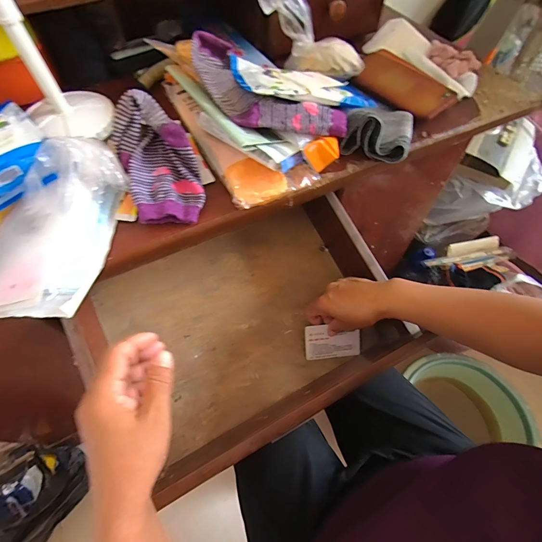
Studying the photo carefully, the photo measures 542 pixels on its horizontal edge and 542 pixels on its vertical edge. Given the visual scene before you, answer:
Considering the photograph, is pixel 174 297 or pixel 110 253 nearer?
pixel 110 253

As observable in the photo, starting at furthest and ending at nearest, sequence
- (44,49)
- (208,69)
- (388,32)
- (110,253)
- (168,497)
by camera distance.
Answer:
1. (388,32)
2. (44,49)
3. (208,69)
4. (110,253)
5. (168,497)

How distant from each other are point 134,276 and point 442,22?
1045 millimetres

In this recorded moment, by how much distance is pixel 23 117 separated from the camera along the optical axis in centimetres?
38.4

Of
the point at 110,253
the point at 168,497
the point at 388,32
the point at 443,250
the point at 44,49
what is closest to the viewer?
the point at 168,497

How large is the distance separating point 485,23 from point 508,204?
0.358m

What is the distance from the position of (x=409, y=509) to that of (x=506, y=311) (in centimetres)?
19.9

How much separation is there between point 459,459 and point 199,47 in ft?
1.703

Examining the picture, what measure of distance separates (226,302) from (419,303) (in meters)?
0.275

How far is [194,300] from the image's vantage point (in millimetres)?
491

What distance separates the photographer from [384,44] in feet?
1.605

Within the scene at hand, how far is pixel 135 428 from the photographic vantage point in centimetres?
23.5

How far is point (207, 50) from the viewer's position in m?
0.409

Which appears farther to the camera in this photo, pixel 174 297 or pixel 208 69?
pixel 174 297

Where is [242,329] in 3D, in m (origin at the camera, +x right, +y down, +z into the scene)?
(-0.043, 0.089, 0.486)

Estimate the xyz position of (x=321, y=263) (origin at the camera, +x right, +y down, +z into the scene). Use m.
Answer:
(0.083, -0.013, 0.527)

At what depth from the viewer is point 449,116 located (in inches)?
17.49

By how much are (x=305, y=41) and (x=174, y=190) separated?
11.20 inches

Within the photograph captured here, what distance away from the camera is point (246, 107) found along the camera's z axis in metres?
0.378

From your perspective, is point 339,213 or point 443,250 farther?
point 443,250

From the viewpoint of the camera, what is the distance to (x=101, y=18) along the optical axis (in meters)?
0.501

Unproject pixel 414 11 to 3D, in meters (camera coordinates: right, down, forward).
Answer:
(0.375, -0.678, 0.831)

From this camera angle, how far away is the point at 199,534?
2.501 feet
